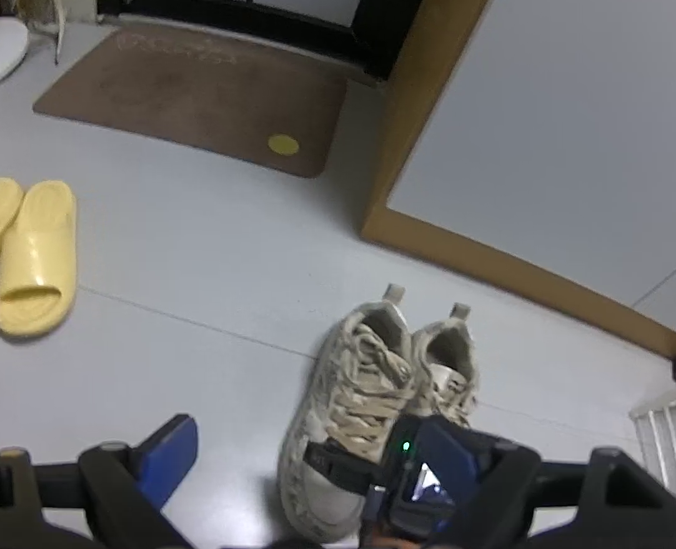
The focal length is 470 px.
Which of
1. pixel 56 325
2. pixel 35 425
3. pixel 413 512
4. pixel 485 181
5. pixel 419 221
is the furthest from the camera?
pixel 419 221

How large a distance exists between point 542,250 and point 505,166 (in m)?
0.17

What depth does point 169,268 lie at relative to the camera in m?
0.59

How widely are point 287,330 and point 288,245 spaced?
13.9 centimetres

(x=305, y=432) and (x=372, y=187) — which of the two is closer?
(x=305, y=432)

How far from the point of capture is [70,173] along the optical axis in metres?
0.64

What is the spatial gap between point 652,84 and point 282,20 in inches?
30.86

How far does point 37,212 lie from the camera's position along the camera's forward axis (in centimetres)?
54.2

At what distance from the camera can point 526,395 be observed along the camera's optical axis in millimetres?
642

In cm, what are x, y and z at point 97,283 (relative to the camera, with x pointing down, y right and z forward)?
(0.8, -31.5, 54.9)

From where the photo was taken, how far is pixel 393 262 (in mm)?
711

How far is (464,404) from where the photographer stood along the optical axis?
1.602 ft

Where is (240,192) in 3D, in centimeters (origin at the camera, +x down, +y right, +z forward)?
(-13.0, -15.2, 70.5)

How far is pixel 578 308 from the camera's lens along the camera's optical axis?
2.412 feet

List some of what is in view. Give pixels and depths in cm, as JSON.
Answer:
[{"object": "wood-trimmed wall", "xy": [531, 260], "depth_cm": 66.7}, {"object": "brown doormat", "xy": [194, 104], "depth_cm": 79.9}]

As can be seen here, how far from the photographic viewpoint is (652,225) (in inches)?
21.83

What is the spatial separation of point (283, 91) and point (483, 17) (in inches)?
22.14

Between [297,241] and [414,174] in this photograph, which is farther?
[297,241]
